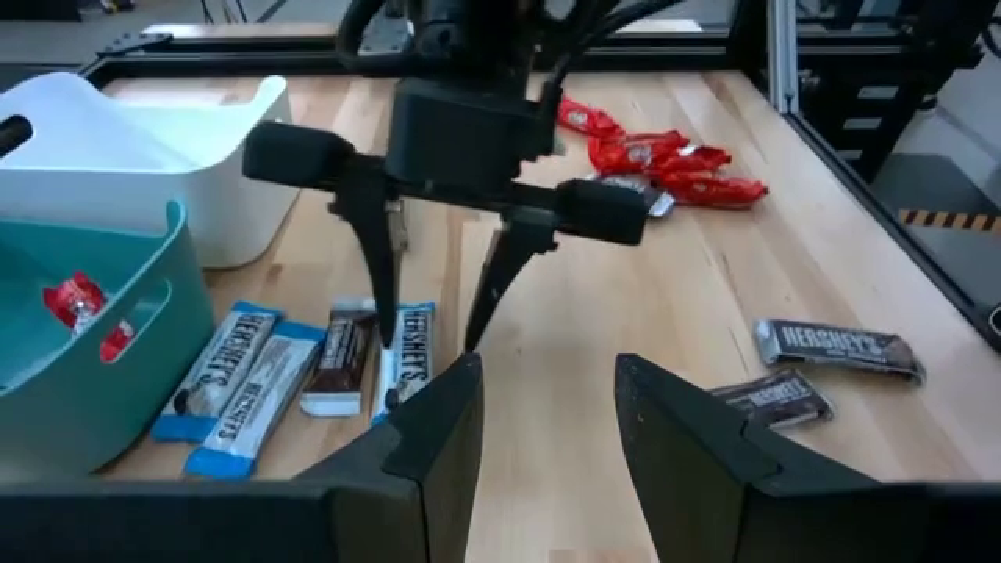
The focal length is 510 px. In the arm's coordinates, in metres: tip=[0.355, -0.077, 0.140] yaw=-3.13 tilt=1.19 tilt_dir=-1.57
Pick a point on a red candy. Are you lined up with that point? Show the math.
Red candy: pixel (74, 299)
Going straight down, the gripper lands: below the picture
Error right in the picture: about -0.247 m
Error up in the picture: about 0.135 m
Picture right, in the arm's axes = (cos(yaw), sin(yaw)) = (cos(-3.13), sin(-3.13)) = (-1.000, -0.012)
Picture up, in the arm's axes = (-sin(yaw), cos(yaw)) = (0.012, -1.000)
Move = error right * picture right + error up * picture up = -0.247 * (-1.000, -0.012) + 0.135 * (0.012, -1.000) = (0.249, -0.132) m
New position = tip + move = (0.355, -0.077) + (0.249, -0.132) = (0.604, -0.209) m
Length of the move = sqrt(0.249^2 + (-0.132)^2) = 0.282 m
Lined up (within 0.02 m)? 0.282 >= 0.02, so no
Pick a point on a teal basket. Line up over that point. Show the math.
Teal basket: pixel (82, 404)
Going straight down, the gripper lands: below the picture
Error right in the picture: about -0.185 m
Error up in the picture: about 0.055 m
Picture right, in the arm's axes = (cos(yaw), sin(yaw)) = (cos(-3.13), sin(-3.13)) = (-1.000, -0.012)
Picture up, in the arm's axes = (-sin(yaw), cos(yaw)) = (0.012, -1.000)
Move = error right * picture right + error up * picture up = -0.185 * (-1.000, -0.012) + 0.055 * (0.012, -1.000) = (0.186, -0.053) m
New position = tip + move = (0.355, -0.077) + (0.186, -0.053) = (0.541, -0.130) m
Length of the move = sqrt(0.186^2 + (-0.053)^2) = 0.193 m
Lined up already (within 0.02 m)? 0.193 >= 0.02, so no
